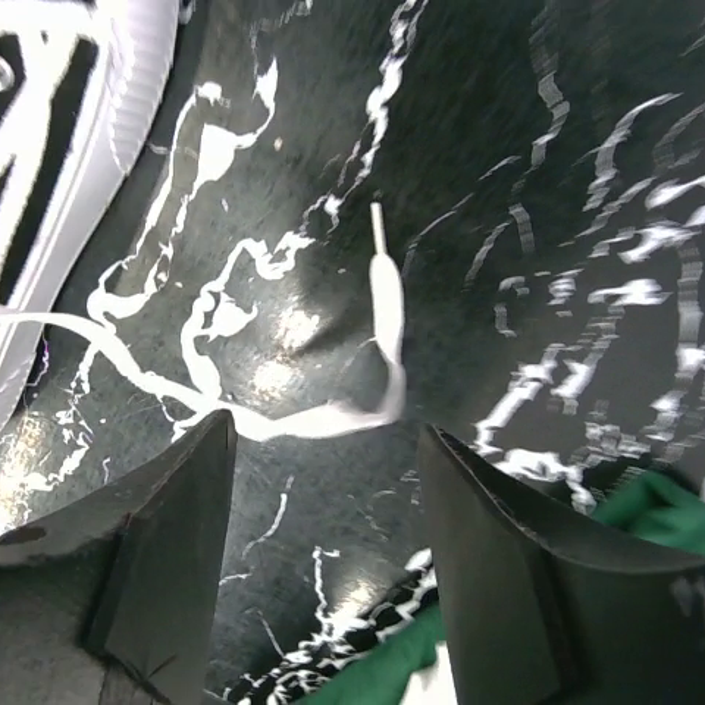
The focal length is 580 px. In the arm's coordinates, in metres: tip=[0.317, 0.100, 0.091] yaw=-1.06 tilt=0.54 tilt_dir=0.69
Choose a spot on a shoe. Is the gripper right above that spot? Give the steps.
Shoe: at (3, 113)
Going straight down, the gripper lands at: (345, 339)
Offset right in the image ≈ -0.094 m
Offset up in the image ≈ 0.080 m
Image right, in the arm's axes = (cos(yaw), sin(yaw)) = (cos(-1.06), sin(-1.06)) = (0.489, -0.872)
Image up, in the arm's axes = (-sin(yaw), cos(yaw)) = (0.872, 0.489)
Move = offset right × image right + offset up × image up = -0.094 × (0.489, -0.872) + 0.080 × (0.872, 0.489) = (0.024, 0.121) m
Target = tip + move = (0.317, 0.100) + (0.024, 0.121) = (0.341, 0.221) m
Length of the move = √(0.024² + 0.121²) = 0.123 m
Lined up (within 0.02 m)? 0.123 ≥ 0.02, so no
